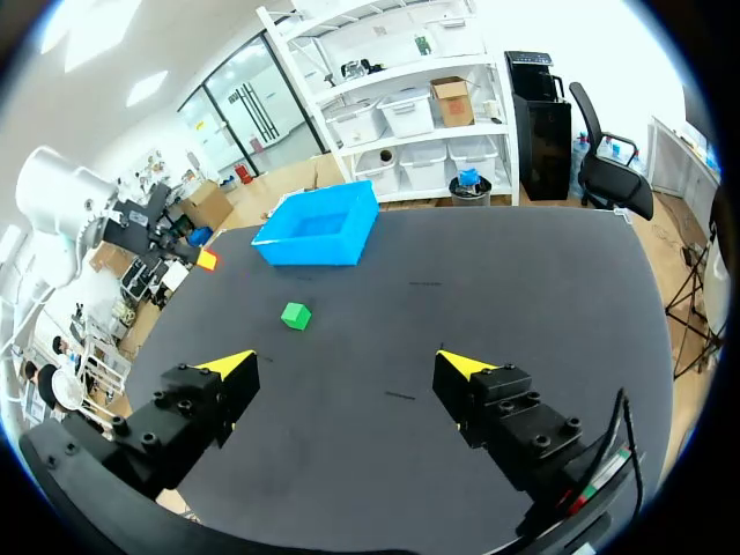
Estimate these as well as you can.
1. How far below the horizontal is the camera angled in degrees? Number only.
45
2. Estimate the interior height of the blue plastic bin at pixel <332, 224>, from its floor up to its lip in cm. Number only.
6.9
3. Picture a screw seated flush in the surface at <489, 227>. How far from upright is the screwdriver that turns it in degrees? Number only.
0
